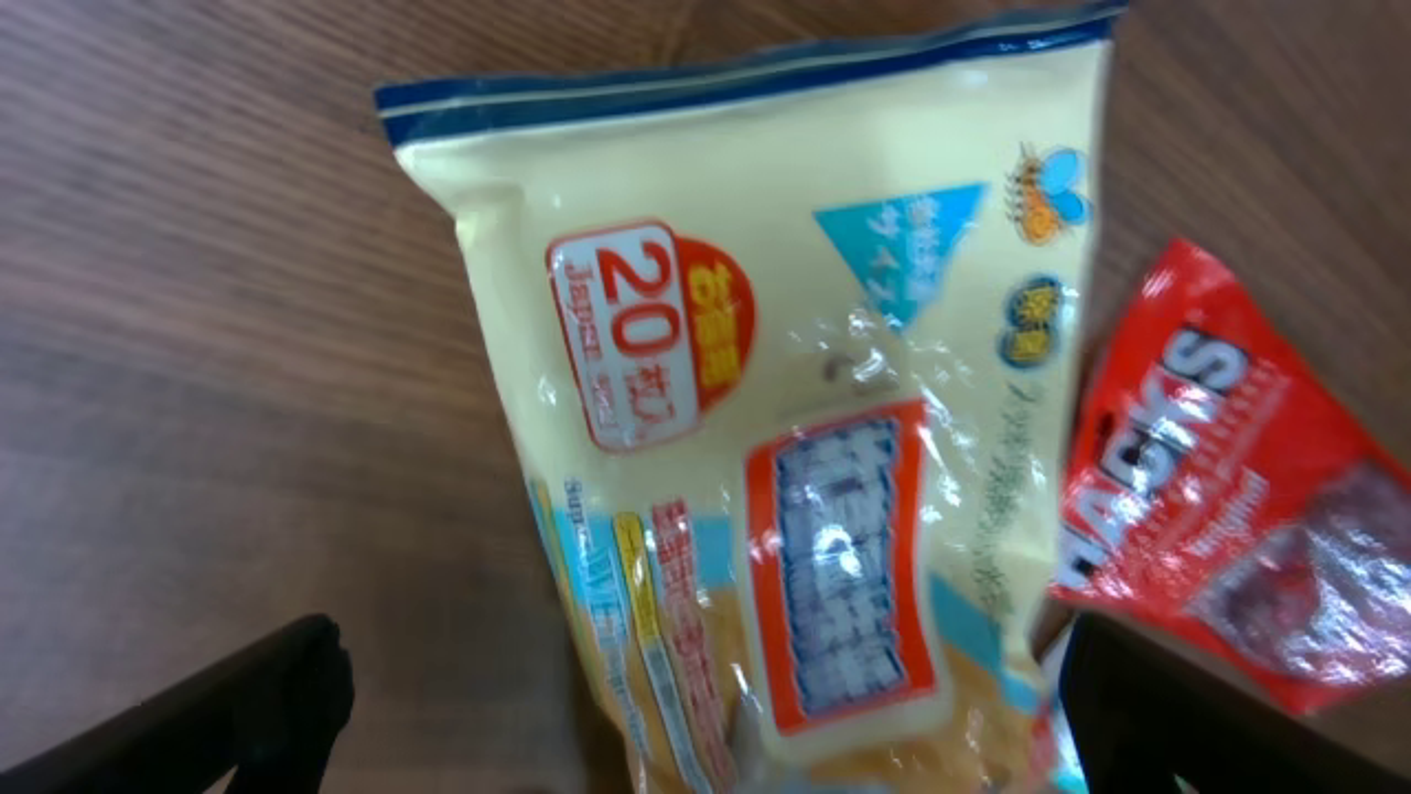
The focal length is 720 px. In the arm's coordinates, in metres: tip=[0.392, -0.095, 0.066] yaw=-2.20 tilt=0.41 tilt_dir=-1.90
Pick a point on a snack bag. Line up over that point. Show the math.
Snack bag: at (777, 232)
Going straight down, the gripper lands at: (606, 498)
Gap right in the image ~ 0.031 m
Gap up in the image ~ 0.050 m
Image right, in the arm's axes = (cos(yaw), sin(yaw)) = (cos(-2.20), sin(-2.20)) = (-0.589, -0.808)
Image up, in the arm's axes = (-sin(yaw), cos(yaw)) = (0.808, -0.589)
Move = gap right * image right + gap up * image up = 0.031 * (-0.589, -0.808) + 0.050 * (0.808, -0.589) = (0.022, -0.054) m
New position = tip + move = (0.392, -0.095) + (0.022, -0.054) = (0.414, -0.149) m
Length of the move = sqrt(0.022**2 + (-0.054)**2) = 0.058 m
Lined up already (within 0.02 m)? 0.058 >= 0.02, so no
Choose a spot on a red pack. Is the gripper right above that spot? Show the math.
Red pack: at (1237, 497)
Going straight down, the gripper lands at: (606, 498)
Gap right in the image ~ 0.194 m
Gap up in the image ~ -0.034 m
Image right, in the arm's axes = (cos(yaw), sin(yaw)) = (cos(-2.20), sin(-2.20)) = (-0.589, -0.808)
Image up, in the arm's axes = (-sin(yaw), cos(yaw)) = (0.808, -0.589)
Move = gap right * image right + gap up * image up = 0.194 * (-0.589, -0.808) + (-0.034) * (0.808, -0.589) = (-0.142, -0.137) m
New position = tip + move = (0.392, -0.095) + (-0.142, -0.137) = (0.250, -0.232) m
Length of the move = sqrt((-0.142)**2 + (-0.137)**2) = 0.197 m
Lined up (within 0.02 m)? 0.197 >= 0.02, so no
